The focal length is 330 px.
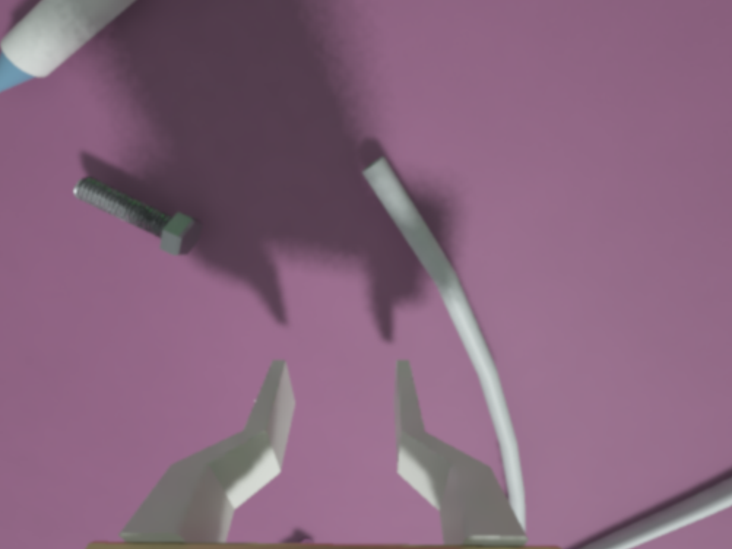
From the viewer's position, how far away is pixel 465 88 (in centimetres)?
8.0

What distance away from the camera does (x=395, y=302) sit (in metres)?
0.114

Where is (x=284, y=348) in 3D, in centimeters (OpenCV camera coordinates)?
(-3.2, 2.9, 13.2)

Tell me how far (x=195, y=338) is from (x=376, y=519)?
14.5cm

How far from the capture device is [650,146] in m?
0.081

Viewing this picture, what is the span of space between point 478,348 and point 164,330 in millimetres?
123

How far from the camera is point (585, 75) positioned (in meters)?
0.076

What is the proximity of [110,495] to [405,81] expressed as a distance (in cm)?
30.1

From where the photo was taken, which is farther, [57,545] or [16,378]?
[57,545]

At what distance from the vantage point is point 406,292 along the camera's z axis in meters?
0.111

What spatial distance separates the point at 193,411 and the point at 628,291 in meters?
0.184

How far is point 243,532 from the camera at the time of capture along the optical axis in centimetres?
22.2

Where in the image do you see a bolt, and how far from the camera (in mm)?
(142, 215), 101 mm

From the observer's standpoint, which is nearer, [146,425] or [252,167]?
[252,167]

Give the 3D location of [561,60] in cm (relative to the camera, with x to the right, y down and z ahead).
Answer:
(4.4, -4.8, 7.5)

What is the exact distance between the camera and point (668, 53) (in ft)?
0.236

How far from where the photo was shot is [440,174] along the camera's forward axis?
9.1 cm

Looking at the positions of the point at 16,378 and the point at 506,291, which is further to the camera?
the point at 16,378
